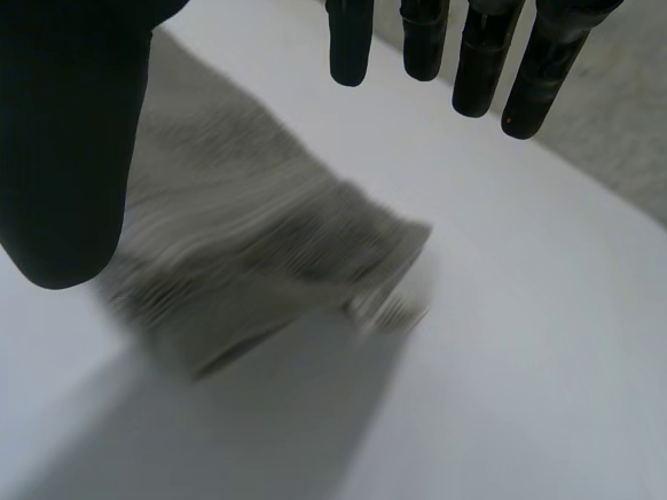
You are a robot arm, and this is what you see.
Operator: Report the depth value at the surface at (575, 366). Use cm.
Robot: 29.4 cm or so.
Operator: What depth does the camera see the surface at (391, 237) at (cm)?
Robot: Close to 29.8 cm.
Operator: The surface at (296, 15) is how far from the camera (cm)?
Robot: Maybe 58.3 cm.
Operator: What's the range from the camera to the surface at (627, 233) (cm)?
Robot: It's about 53.8 cm away.
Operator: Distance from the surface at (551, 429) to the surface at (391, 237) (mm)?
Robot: Best guess: 143 mm.
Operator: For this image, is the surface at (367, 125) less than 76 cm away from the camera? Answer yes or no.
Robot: Yes.
